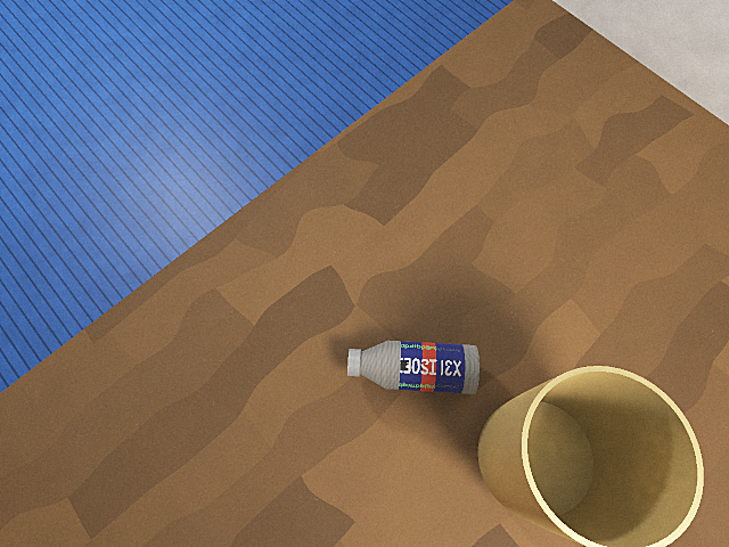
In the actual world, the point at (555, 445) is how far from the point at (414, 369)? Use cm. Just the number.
17.8

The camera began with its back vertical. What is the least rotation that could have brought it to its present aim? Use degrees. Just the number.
70

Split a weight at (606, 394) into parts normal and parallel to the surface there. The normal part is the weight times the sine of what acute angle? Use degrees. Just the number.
1

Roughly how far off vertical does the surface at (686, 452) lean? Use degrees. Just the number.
0

